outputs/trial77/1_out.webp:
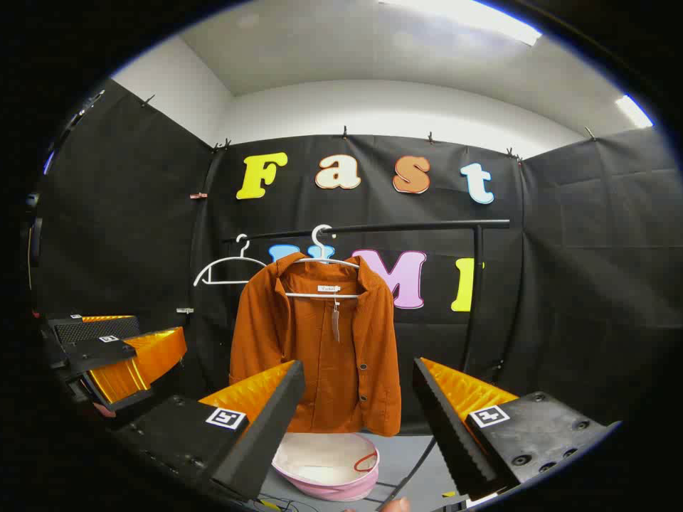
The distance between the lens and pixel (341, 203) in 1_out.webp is 110 centimetres.
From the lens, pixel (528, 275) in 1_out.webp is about 95 centimetres away.
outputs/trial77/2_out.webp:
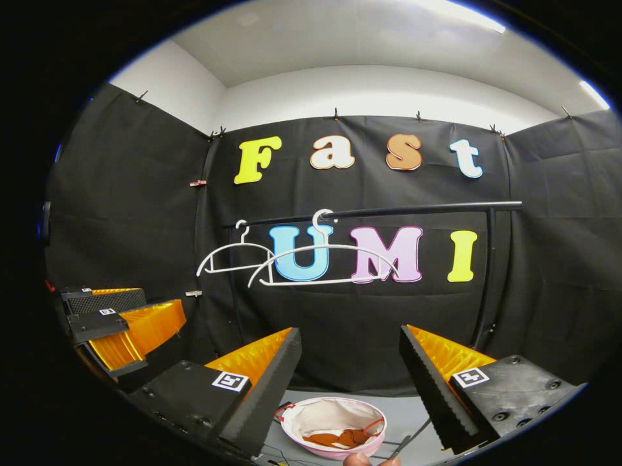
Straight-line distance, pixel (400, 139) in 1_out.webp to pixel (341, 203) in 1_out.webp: 59 centimetres.
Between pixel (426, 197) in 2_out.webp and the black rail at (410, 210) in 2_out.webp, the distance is 71 centimetres.
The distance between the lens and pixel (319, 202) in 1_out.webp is 110 centimetres.
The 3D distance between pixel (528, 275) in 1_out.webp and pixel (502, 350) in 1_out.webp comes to 53 centimetres.
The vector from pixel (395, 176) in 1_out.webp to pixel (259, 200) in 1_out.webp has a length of 72 centimetres.
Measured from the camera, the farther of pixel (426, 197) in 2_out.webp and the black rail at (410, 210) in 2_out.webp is pixel (426, 197) in 2_out.webp.
